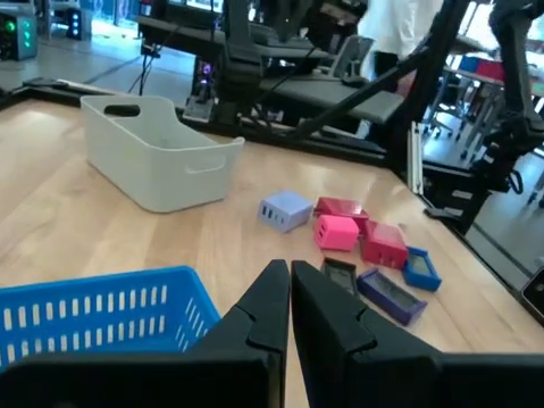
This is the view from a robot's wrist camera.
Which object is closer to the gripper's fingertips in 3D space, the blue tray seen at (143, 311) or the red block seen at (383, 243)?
the blue tray
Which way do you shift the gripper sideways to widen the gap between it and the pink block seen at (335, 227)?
left
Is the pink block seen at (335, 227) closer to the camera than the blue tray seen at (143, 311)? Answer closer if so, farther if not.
farther
